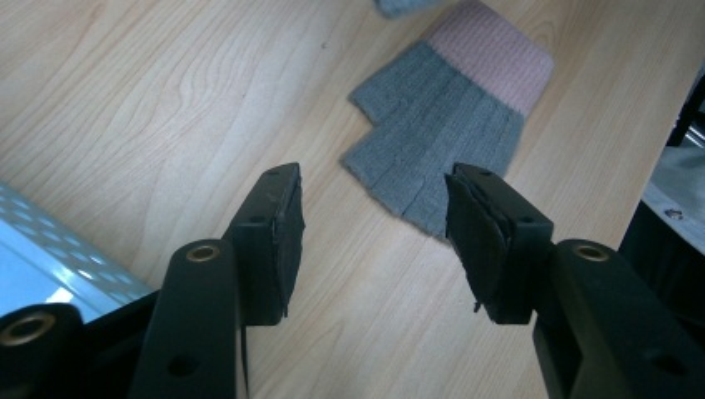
farther of the point at (92, 366) and the point at (27, 248): the point at (27, 248)
measured depth of the point at (486, 374): 20.5 cm
distance between the point at (486, 374) and the point at (409, 115): 16.0 cm
depth reading for the point at (409, 115): 22.6 cm
range to the point at (57, 315): 6.0 cm
estimated depth of the point at (123, 47): 21.5 cm
the point at (123, 47) distance from the point at (682, 45): 40.6 cm
